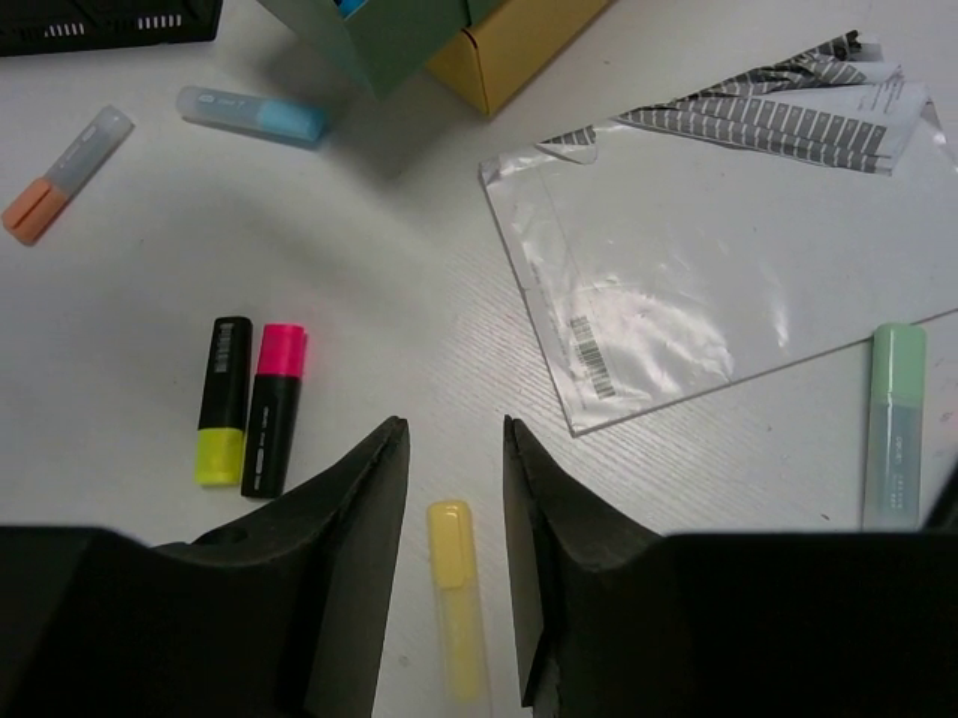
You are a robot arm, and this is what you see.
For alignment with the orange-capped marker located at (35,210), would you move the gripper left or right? left
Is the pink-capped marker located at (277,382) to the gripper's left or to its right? left
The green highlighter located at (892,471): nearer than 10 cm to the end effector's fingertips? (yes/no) no
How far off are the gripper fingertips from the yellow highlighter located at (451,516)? 17.8 cm
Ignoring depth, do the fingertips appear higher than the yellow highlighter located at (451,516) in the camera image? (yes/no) yes
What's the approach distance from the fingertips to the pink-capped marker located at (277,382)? 13.2 cm
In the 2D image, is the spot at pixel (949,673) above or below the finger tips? below
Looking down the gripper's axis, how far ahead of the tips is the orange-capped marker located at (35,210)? 26.6 cm
